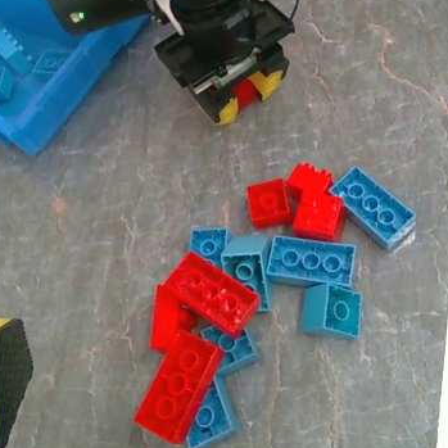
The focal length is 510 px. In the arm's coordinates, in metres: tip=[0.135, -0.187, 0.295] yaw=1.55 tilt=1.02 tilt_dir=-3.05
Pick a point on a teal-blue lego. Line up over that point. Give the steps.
Teal-blue lego: at (333, 308)
Where the gripper would land: (358, 433)
Gap right in the picture ≈ -0.010 m
Gap up in the picture ≈ 0.078 m
Picture right, in the arm's axes = (cos(yaw), sin(yaw)) = (cos(1.55), sin(1.55)) = (0.021, 1.000)
Picture up, in the arm's axes = (-sin(yaw), cos(yaw)) = (-1.000, 0.021)
Move = gap right * picture right + gap up * picture up = -0.010 * (0.021, 1.000) + 0.078 * (-1.000, 0.021) = (-0.078, -0.008) m
Target = tip + move = (0.135, -0.187) + (-0.078, -0.008) = (0.057, -0.195) m
Distance to move = sqrt((-0.078)^2 + (-0.008)^2) = 0.078 m
Lined up already (within 0.02 m)? 0.078 >= 0.02, so no
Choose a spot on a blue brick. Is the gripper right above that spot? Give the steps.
Blue brick: at (384, 218)
Where the gripper would land: (358, 433)
Gap right in the picture ≈ 0.034 m
Gap up in the picture ≈ 0.148 m
Picture right, in the arm's axes = (cos(yaw), sin(yaw)) = (cos(1.55), sin(1.55)) = (0.021, 1.000)
Picture up, in the arm's axes = (-sin(yaw), cos(yaw)) = (-1.000, 0.021)
Move = gap right * picture right + gap up * picture up = 0.034 * (0.021, 1.000) + 0.148 * (-1.000, 0.021) = (-0.147, 0.037) m
Target = tip + move = (0.135, -0.187) + (-0.147, 0.037) = (-0.012, -0.150) m
Distance to move = sqrt((-0.147)^2 + 0.037^2) = 0.152 m
Lined up (within 0.02 m)? 0.152 >= 0.02, so no
